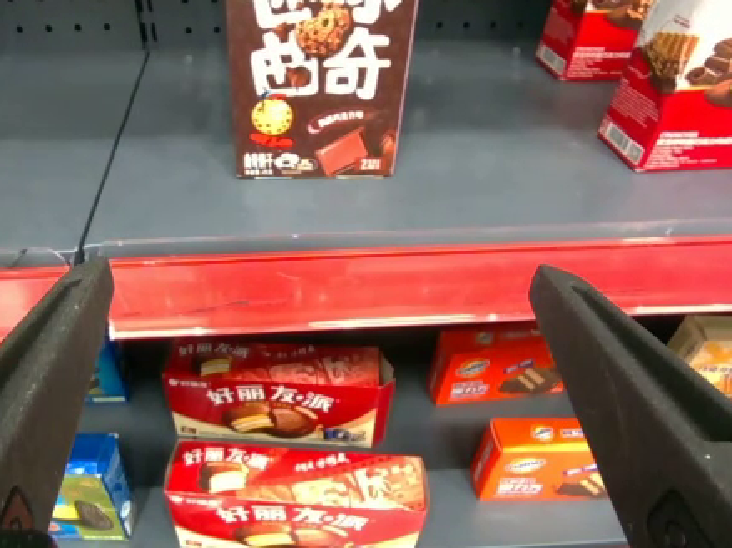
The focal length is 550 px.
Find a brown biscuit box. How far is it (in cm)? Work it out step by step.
Pixel: (320, 44)
Edge pixels: (231, 86), (405, 86)
Span in pixels = 405 − 231 = 174 px
Physical span ≈ 9.0 cm
Distance = focal length × physical span / span in pixels = 550 × 9.0 / 174 = 28.4 cm
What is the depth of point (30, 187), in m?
0.32
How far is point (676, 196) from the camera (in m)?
0.30
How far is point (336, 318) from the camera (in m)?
0.29
